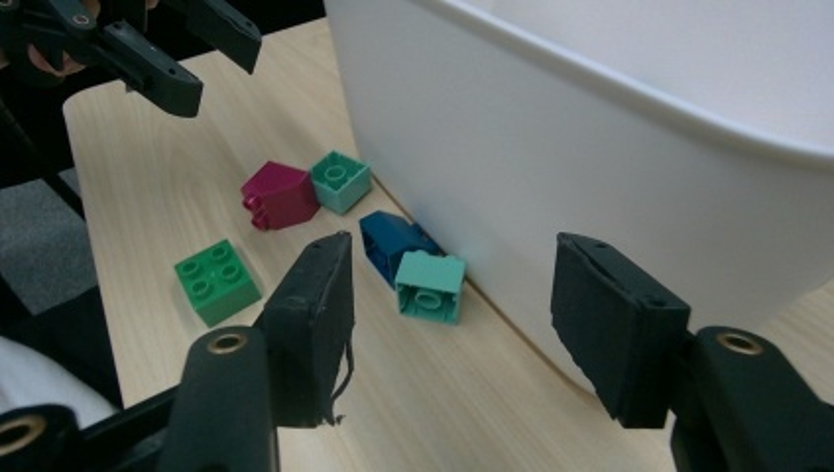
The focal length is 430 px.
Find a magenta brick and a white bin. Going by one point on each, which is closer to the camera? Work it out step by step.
Magenta brick: at (282, 203), depth ≈ 25.9 cm
White bin: at (620, 122), depth ≈ 10.1 cm
Compare the depths: 10.1 < 25.9
Closer to the camera: white bin
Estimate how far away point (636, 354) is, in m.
0.07
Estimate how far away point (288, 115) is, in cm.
36.0
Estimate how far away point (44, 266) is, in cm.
106.6
